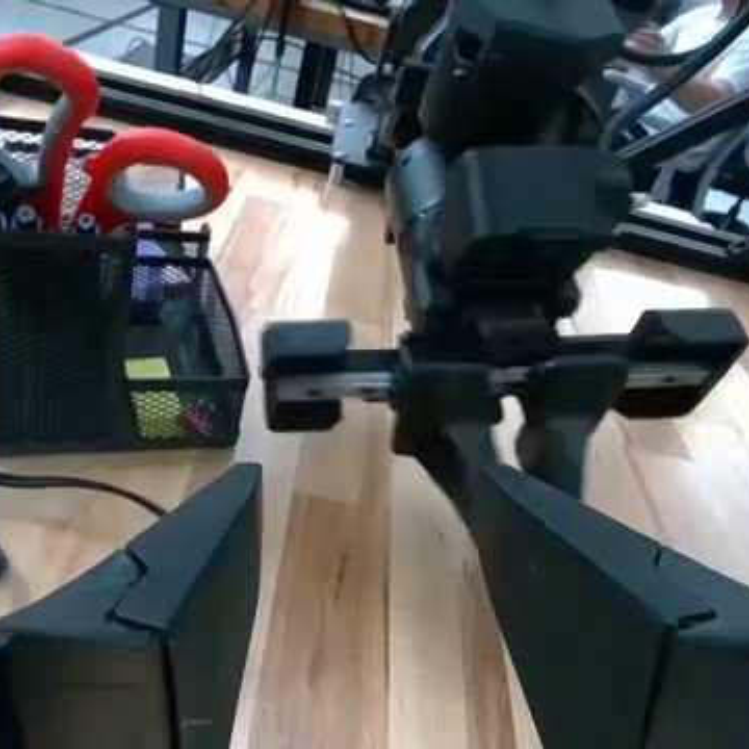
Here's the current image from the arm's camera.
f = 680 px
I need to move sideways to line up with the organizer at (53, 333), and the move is 105 millimeters left.
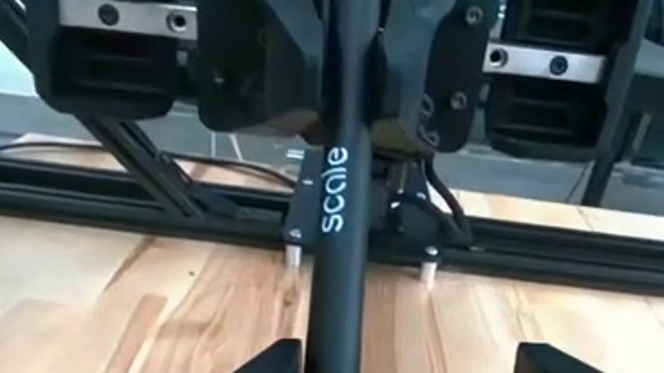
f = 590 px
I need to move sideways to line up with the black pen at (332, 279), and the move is 15 millimeters left.
